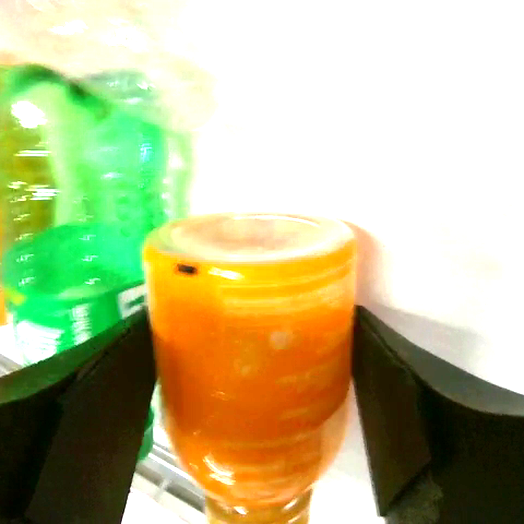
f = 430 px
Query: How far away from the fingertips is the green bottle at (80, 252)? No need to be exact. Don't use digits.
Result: Six centimetres.
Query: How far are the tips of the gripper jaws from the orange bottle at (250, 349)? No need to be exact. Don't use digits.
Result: Four centimetres.
